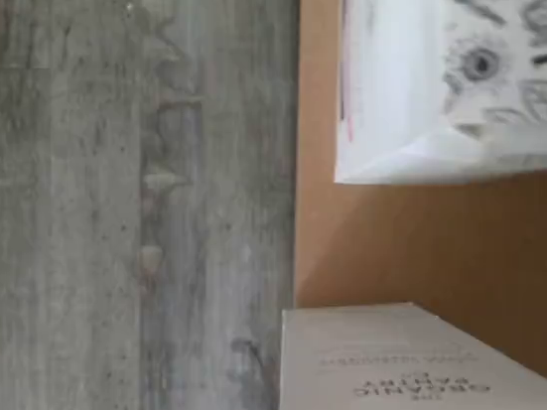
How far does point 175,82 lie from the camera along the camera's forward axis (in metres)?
0.38

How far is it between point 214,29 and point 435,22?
0.880ft

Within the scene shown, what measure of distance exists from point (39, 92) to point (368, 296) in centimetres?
23.4

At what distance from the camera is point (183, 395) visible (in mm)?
372

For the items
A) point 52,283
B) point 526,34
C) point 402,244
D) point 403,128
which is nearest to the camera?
point 526,34

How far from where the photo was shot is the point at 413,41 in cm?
14.6

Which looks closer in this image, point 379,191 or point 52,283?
point 379,191

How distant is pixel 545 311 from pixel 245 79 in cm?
21.7

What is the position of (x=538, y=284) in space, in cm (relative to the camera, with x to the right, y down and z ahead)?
(13.4, 4.0, 30.5)

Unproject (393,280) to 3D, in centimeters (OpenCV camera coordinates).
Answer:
(6.2, 3.9, 30.6)

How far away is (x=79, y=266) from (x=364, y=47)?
0.24 meters

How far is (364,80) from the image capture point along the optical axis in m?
0.21

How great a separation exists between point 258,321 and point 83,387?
115 millimetres

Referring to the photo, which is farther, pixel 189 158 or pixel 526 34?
pixel 189 158

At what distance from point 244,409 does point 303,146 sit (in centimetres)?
17.4

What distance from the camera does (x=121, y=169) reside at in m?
0.37

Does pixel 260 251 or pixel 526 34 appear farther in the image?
pixel 260 251

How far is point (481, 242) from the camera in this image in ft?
1.00

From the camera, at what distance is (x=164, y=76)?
0.38m

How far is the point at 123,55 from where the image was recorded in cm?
37.4

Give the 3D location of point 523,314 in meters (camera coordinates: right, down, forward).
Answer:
(0.127, 0.055, 0.305)

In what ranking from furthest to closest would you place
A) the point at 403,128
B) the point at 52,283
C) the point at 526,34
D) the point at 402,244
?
the point at 52,283
the point at 402,244
the point at 403,128
the point at 526,34

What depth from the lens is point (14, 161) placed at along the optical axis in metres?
0.37
